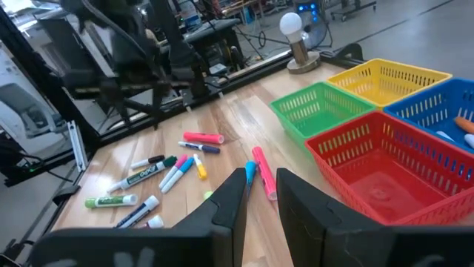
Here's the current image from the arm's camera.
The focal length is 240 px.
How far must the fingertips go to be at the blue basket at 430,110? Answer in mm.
341 millimeters
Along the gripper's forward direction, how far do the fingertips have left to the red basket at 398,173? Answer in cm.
16.2 centimeters
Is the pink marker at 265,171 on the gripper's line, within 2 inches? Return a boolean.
false
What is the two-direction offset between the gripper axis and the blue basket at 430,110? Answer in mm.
right by 255 millimeters and down by 28 millimeters
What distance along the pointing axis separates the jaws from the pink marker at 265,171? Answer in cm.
22.2 centimeters
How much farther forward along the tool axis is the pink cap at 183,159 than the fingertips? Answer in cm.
34.5 centimeters
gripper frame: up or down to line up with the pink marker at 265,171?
down
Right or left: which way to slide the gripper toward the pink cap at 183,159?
left
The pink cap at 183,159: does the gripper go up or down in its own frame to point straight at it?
down
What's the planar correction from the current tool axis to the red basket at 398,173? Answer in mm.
right by 187 millimeters and down by 92 millimeters
